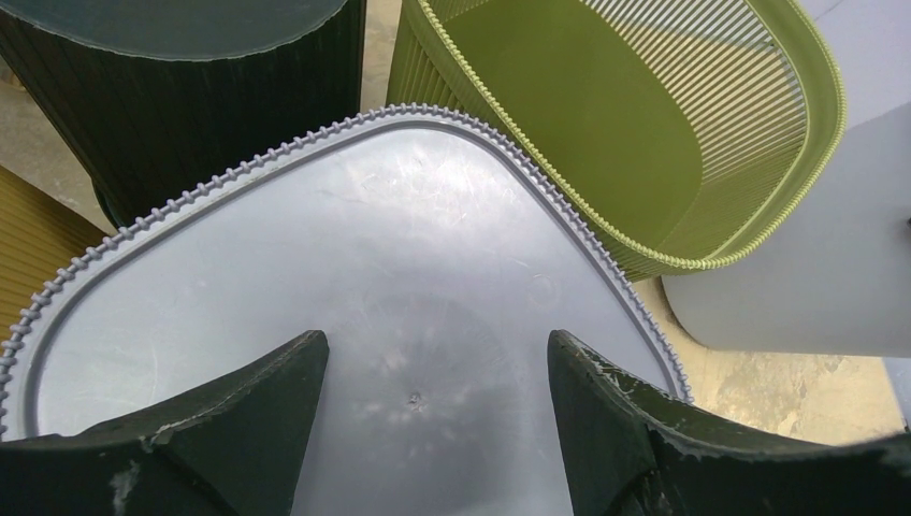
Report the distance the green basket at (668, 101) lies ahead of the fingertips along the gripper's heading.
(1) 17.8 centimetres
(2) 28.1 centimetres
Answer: 2
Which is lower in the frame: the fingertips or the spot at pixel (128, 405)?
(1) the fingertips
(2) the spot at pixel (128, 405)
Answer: 2
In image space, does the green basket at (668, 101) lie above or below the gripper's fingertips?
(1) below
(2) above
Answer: 2
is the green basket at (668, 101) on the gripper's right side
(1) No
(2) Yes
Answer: 2
